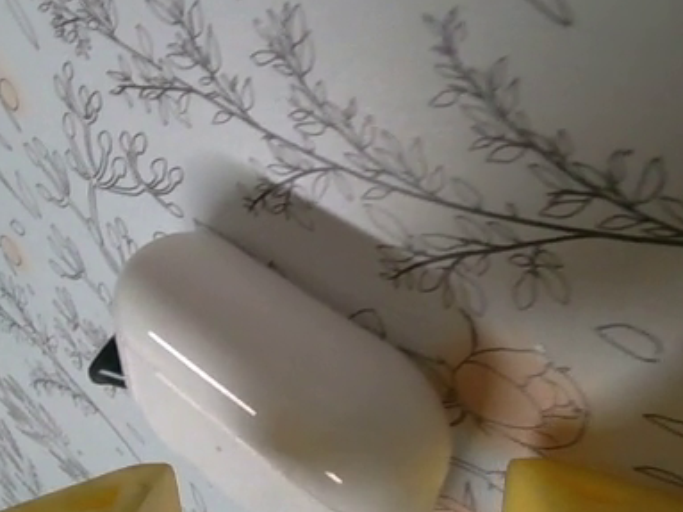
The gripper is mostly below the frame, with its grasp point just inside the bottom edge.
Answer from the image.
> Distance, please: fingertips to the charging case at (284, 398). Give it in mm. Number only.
16
